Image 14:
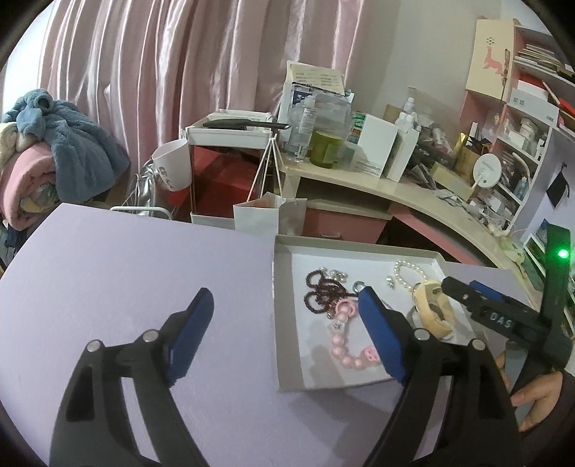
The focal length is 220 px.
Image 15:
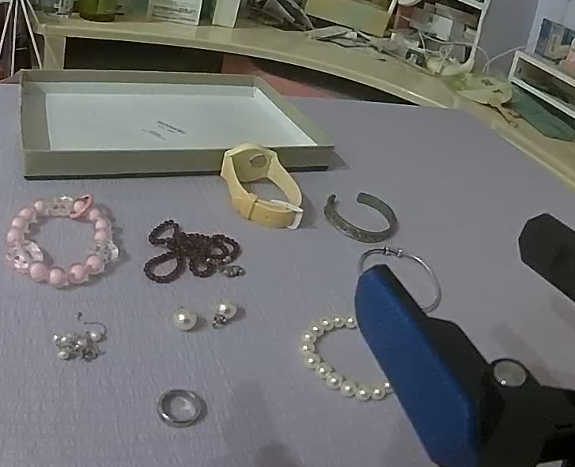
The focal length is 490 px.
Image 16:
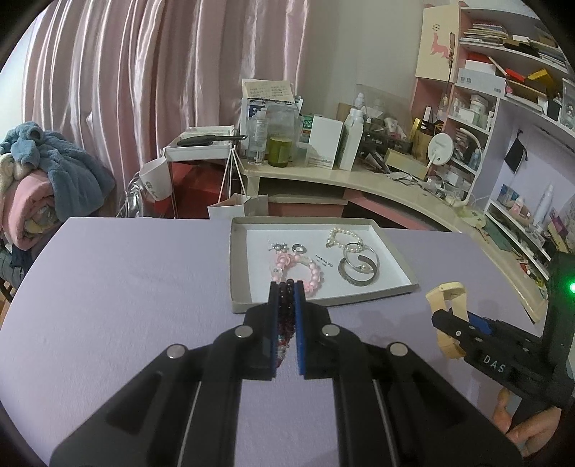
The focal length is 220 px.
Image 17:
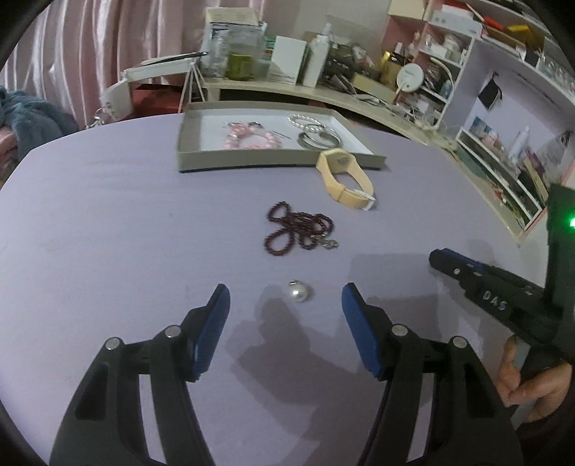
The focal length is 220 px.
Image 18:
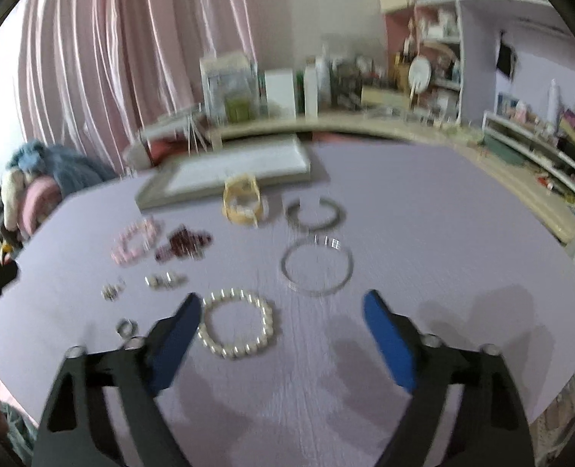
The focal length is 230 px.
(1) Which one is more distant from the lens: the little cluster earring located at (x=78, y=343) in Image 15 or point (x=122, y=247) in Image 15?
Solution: Point (x=122, y=247) in Image 15
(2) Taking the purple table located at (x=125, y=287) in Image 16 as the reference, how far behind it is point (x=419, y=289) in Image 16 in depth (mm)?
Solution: Around 80 millimetres
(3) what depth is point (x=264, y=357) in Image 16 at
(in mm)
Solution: Around 68 millimetres
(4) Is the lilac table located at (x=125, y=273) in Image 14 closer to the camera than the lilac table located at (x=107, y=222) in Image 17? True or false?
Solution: False
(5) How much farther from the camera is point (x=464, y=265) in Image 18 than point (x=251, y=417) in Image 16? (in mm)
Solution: 38 millimetres
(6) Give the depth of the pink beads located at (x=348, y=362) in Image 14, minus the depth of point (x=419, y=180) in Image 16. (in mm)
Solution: -691 millimetres
